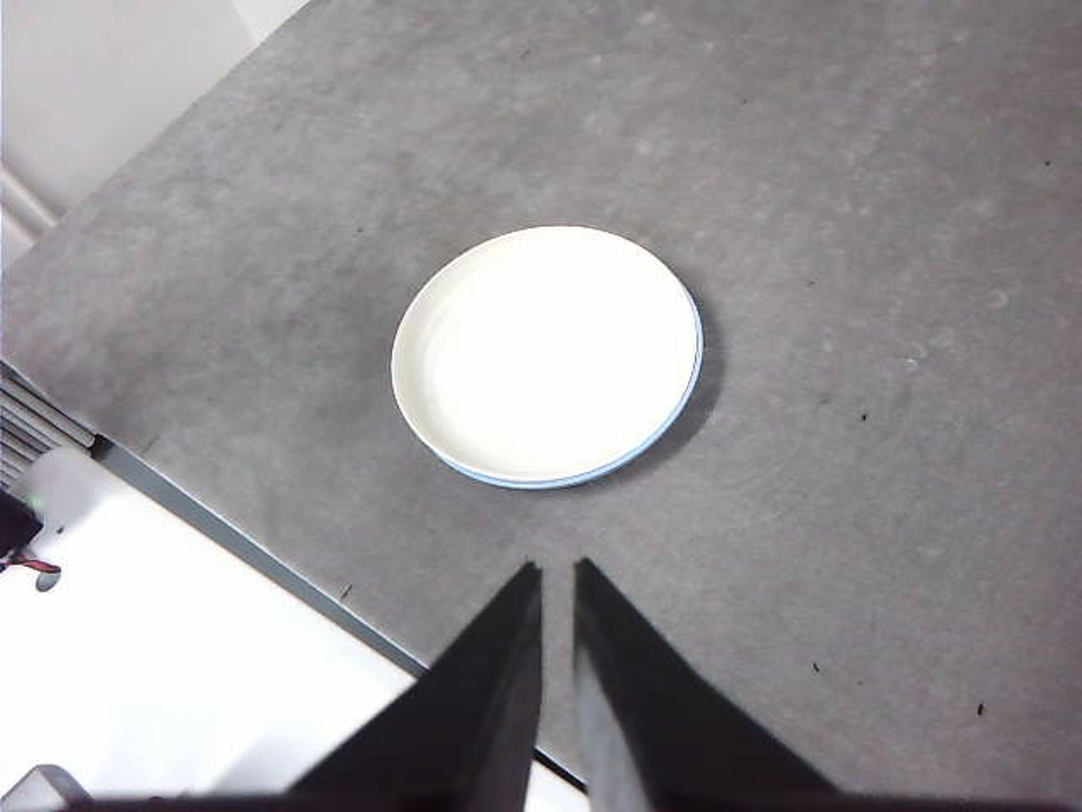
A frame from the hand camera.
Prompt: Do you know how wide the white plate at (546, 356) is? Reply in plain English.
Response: 8 inches or so.

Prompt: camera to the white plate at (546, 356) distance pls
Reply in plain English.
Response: That's 20 inches.

